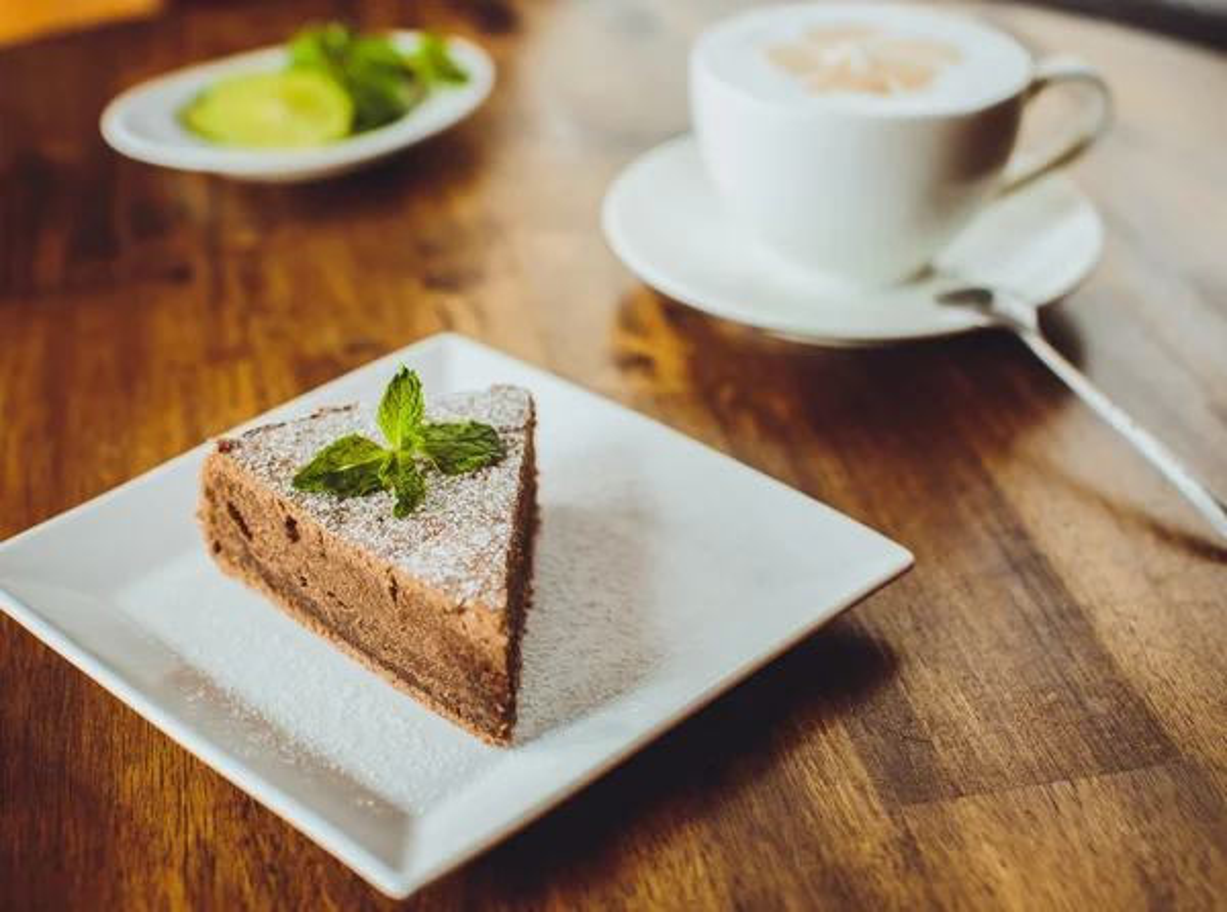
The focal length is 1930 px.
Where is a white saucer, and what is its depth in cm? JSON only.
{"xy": [812, 303], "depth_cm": 55.8}
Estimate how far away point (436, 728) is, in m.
0.433
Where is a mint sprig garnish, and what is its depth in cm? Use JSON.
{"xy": [403, 450], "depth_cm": 46.0}
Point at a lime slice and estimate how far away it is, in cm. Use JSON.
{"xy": [273, 111], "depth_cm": 64.1}
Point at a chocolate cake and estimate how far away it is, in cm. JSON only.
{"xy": [393, 563], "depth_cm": 43.9}
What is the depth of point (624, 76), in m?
0.742
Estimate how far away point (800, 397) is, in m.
0.540
